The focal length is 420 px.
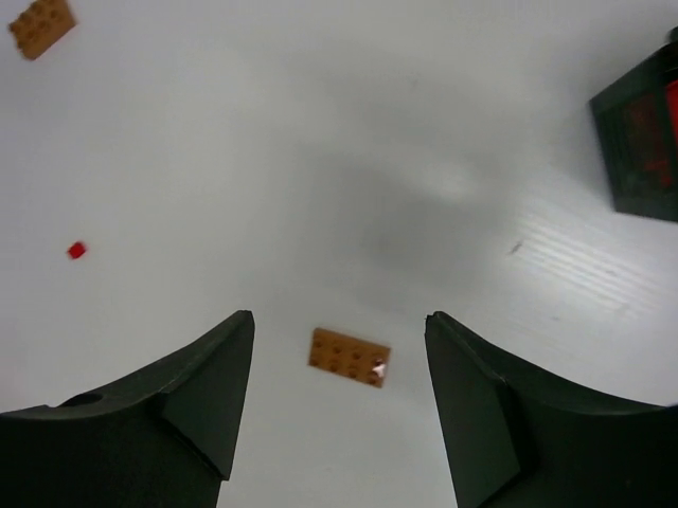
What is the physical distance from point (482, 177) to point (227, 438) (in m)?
0.241

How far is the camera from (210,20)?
328mm

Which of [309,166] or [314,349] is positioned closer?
[309,166]

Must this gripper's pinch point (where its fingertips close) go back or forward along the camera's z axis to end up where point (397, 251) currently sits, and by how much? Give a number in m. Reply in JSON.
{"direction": "forward", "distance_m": 0.165}

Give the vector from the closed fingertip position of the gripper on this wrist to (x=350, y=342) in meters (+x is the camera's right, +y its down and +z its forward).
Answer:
(0.005, 0.045, 0.185)

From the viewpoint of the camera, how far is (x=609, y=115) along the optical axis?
0.232m

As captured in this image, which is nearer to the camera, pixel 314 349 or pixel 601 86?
pixel 601 86

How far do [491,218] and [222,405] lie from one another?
23.6 cm

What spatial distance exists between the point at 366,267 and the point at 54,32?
34.7 cm

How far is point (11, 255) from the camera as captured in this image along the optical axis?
17.10 inches

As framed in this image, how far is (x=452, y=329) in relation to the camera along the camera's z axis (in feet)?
0.395

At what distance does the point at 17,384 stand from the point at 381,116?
1.620ft

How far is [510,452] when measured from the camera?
0.250 feet

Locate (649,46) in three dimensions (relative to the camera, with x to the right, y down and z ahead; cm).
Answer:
(18.3, -12.9, 25.0)

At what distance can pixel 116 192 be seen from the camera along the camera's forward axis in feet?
1.250

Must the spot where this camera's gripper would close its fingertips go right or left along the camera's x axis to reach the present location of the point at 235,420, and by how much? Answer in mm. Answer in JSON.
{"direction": "left", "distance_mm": 30}

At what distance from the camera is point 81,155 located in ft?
1.267

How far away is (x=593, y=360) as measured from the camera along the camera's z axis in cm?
28.6

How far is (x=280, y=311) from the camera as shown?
0.352m

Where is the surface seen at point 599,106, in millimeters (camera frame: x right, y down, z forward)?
(151, -92, 247)

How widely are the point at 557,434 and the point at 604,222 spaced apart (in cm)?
25.8

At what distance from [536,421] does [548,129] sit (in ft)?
0.839

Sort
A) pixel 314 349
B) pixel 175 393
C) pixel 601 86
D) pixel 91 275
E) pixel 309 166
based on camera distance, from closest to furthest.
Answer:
1. pixel 175 393
2. pixel 601 86
3. pixel 309 166
4. pixel 314 349
5. pixel 91 275

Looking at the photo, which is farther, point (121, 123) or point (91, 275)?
point (91, 275)

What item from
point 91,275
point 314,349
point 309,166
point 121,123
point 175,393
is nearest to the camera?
point 175,393

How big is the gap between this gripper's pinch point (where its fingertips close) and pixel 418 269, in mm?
173

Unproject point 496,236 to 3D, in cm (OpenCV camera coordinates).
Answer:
(10.5, -1.6, 29.2)
